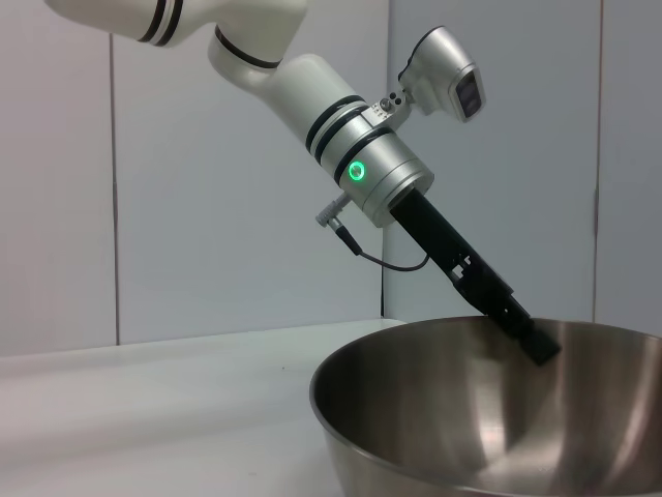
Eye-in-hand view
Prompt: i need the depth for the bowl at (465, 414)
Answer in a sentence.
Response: The bowl at (465, 414) is at a depth of 0.415 m.

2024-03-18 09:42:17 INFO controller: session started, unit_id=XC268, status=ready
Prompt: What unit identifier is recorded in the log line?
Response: The recorded unit identifier is XC268.

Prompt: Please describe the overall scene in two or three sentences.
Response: A white and silver robot arm with black bands extends downward from the upper left, with a black tool at its end reaching into a large metal bowl. A camera-like device is mounted on the arm, and a short cable is attached near its end. The surroundings consist of a white surface and pale wall panels.

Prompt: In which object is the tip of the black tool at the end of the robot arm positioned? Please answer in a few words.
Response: In the metal bowl

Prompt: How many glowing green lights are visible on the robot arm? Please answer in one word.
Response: One

